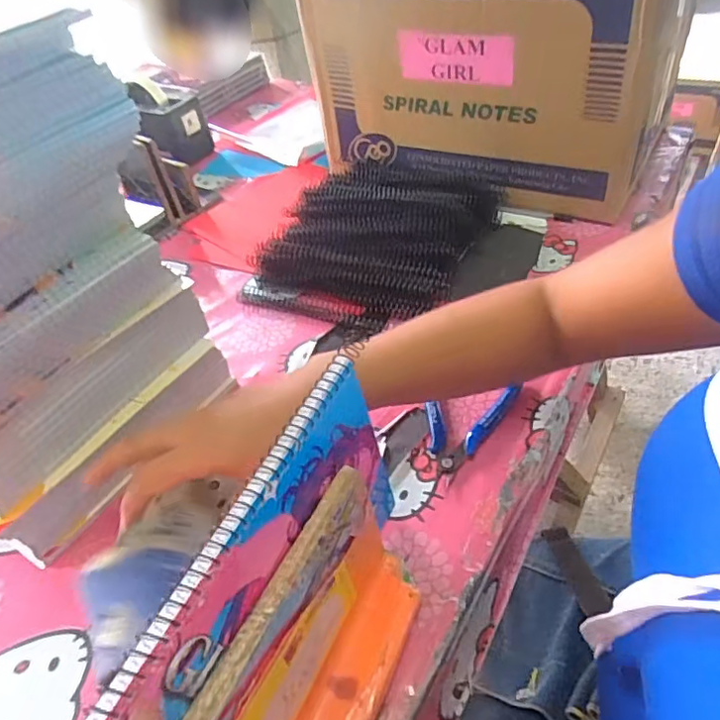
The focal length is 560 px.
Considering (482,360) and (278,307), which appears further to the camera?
(278,307)

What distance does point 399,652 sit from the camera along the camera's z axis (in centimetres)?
34.8

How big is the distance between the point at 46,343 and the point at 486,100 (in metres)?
0.50

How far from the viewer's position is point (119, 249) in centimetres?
41.3

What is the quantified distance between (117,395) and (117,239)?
0.12 metres

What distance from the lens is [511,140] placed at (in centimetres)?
61.8

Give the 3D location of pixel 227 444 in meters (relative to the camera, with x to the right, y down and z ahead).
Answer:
(-0.080, 0.051, 0.357)

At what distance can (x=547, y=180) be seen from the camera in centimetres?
62.7

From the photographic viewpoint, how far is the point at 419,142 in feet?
2.25

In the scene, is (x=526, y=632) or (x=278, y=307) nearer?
(x=526, y=632)

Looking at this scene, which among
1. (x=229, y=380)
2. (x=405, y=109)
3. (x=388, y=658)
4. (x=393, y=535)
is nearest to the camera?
(x=388, y=658)

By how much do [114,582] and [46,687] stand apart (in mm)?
98

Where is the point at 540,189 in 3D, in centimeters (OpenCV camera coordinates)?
(21.4, -20.3, 63.7)

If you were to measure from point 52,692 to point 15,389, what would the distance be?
0.19 meters

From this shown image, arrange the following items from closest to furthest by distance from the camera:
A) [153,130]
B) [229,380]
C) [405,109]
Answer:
[229,380]
[405,109]
[153,130]

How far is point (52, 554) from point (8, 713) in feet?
0.32

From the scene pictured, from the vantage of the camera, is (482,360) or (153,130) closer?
(482,360)

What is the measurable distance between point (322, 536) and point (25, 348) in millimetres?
231

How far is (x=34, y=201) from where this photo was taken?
350 mm

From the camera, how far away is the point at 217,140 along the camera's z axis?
0.94m

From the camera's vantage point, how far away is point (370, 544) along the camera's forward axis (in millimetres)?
379

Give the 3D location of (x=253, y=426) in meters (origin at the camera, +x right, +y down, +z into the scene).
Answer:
(-0.066, 0.041, 0.365)

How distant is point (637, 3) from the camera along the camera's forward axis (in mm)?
463
